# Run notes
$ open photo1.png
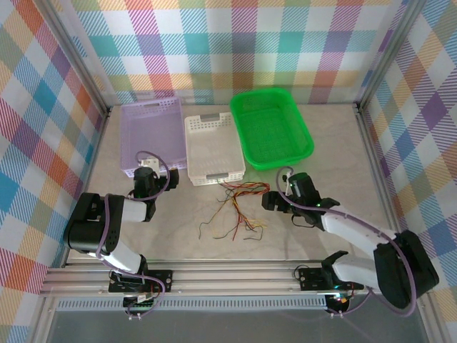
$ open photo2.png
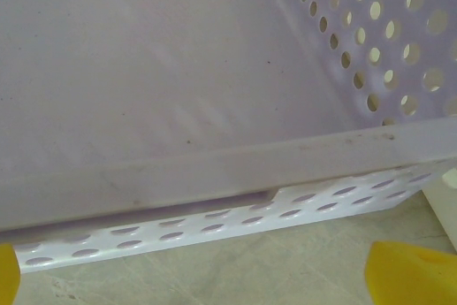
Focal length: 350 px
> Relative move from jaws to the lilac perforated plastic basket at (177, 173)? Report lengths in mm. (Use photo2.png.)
3 millimetres left, 29 millimetres up and 2 millimetres back to get there.
